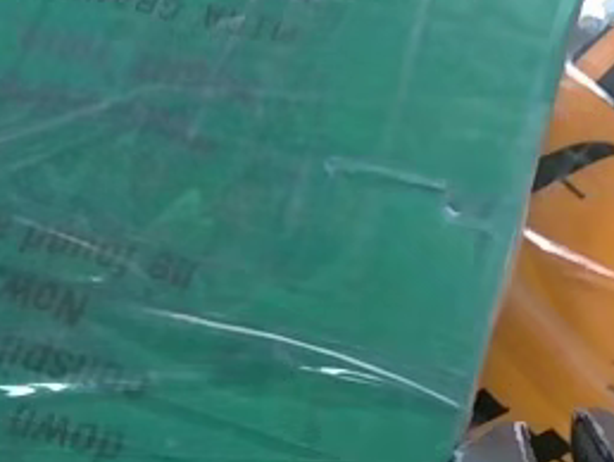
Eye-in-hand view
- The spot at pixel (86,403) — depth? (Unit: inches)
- Somewhere near 4 inches.
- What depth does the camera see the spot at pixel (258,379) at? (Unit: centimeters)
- 10 centimeters or so.
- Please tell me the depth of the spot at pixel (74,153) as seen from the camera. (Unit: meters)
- Around 0.12 meters.
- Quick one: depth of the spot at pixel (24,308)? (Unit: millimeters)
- Roughly 111 millimeters from the viewpoint.
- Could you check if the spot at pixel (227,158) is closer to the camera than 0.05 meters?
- No
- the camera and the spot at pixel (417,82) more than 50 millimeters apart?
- Yes
